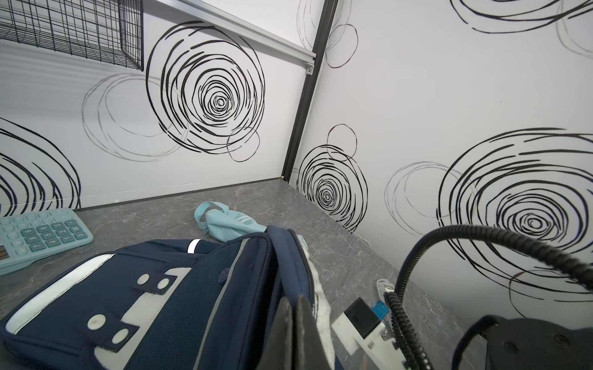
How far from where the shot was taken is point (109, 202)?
19.99 inches

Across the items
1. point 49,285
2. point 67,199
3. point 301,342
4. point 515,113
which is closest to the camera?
point 301,342

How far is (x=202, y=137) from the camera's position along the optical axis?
599 millimetres

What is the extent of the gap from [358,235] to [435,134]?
0.358m

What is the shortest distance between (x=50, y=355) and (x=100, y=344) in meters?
0.040

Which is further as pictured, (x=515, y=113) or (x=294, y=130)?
(x=294, y=130)

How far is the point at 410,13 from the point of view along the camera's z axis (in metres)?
0.518

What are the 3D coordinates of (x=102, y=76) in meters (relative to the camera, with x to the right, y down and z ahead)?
(-0.384, -0.211, 0.414)

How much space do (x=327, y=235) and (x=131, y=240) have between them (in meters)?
0.468

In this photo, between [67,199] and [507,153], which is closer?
[507,153]

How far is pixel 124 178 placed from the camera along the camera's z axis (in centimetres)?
51.4

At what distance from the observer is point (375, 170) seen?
2.070 ft

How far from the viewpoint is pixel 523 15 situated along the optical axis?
390 mm

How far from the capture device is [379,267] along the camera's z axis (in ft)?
1.795

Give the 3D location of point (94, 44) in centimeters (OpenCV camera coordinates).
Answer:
(-35.8, -24.2, 36.9)

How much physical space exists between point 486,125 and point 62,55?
838 mm

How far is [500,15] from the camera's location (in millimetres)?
411
